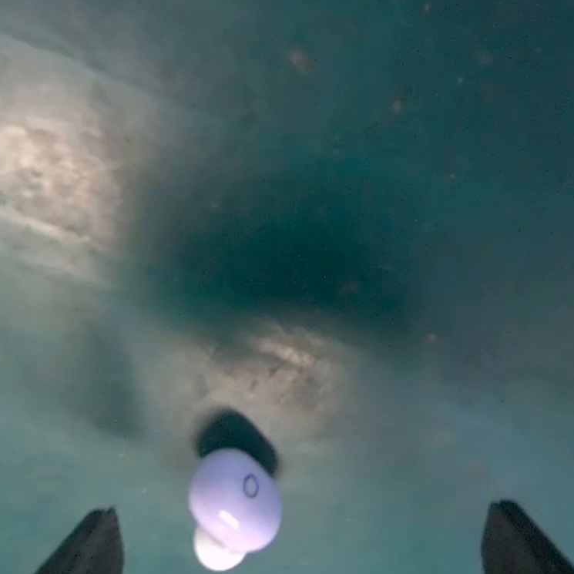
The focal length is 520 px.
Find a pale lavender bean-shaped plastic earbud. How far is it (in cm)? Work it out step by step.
Location: (234, 491)
Endpoints: (192, 513), (280, 503)
Span in pixels = √((280 − 192)² + (513 − 503)²) = 89 px
Real span ≈ 1.8 cm
Depth = focal length × real span / span in pixels = 520 × 1.8 / 89 = 10.5 cm
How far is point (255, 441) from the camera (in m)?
0.114
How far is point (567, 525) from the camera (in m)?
0.131
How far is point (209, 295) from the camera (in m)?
0.101
